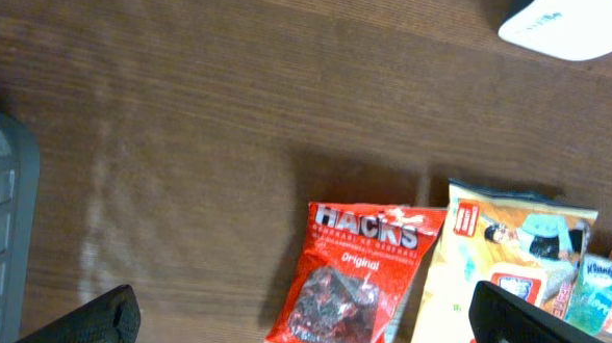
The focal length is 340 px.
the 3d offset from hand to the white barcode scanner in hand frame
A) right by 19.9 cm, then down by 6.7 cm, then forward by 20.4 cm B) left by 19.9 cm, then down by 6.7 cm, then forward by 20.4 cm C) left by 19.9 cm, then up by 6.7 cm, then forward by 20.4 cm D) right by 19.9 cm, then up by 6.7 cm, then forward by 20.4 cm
D) right by 19.9 cm, then up by 6.7 cm, then forward by 20.4 cm
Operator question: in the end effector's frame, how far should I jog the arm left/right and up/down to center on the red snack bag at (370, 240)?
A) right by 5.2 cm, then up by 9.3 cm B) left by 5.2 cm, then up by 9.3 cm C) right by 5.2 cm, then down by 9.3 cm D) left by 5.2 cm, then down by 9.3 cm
C) right by 5.2 cm, then down by 9.3 cm
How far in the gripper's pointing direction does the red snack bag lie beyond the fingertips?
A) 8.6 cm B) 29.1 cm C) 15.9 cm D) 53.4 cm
C) 15.9 cm
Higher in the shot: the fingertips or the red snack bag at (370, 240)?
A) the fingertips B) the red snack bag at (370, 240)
B) the red snack bag at (370, 240)
